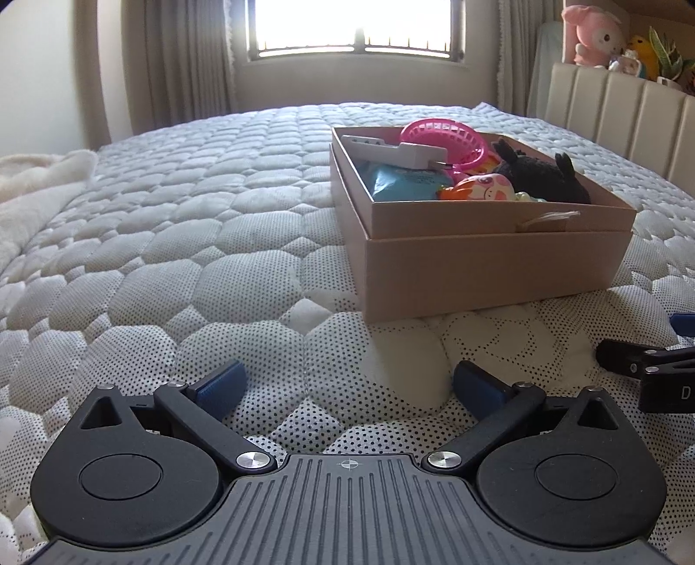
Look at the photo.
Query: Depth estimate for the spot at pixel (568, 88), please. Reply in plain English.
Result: The depth is 956 mm.
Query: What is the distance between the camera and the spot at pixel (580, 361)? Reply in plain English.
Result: Close to 141 mm.
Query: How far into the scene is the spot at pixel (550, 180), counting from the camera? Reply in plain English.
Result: Approximately 180 mm.
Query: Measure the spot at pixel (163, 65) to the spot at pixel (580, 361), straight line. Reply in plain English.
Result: It's about 2162 mm.
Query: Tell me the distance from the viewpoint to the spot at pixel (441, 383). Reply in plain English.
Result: Maybe 139 mm.
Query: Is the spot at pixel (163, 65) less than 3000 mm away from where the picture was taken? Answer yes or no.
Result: yes
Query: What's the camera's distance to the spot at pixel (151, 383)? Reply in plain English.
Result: 137 mm.
